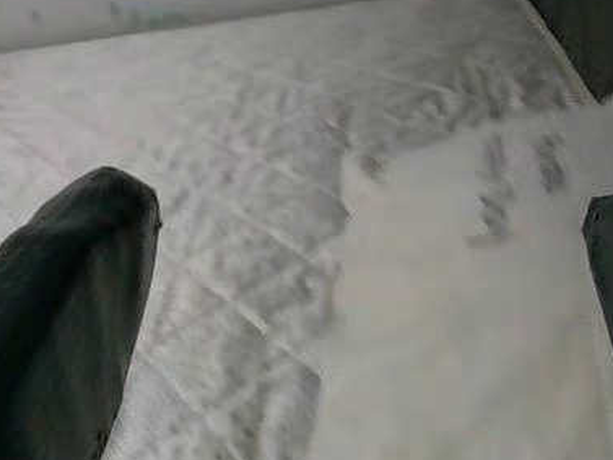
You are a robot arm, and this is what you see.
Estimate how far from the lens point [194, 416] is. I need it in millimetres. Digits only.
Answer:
563
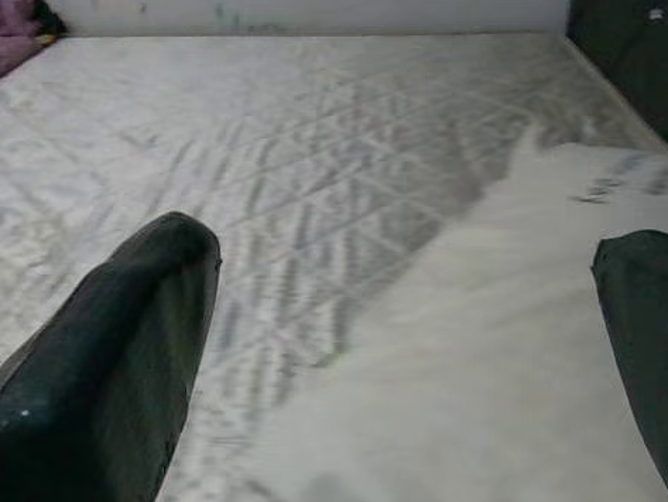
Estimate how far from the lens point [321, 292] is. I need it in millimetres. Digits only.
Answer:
669
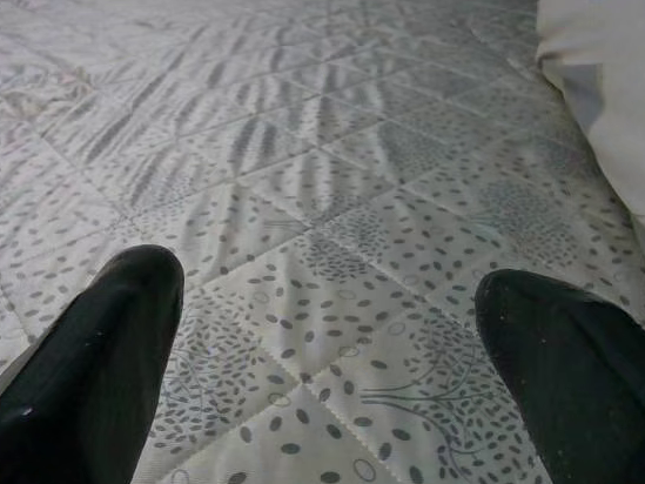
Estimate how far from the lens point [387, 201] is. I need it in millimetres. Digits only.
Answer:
394
